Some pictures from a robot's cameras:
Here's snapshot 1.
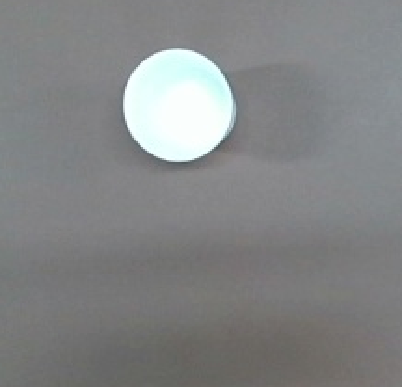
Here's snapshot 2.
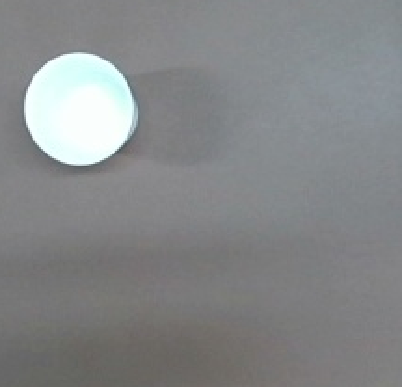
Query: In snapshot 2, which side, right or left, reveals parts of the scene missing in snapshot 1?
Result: right
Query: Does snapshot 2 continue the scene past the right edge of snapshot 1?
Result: yes
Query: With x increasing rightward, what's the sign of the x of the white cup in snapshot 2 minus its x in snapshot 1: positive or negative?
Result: negative
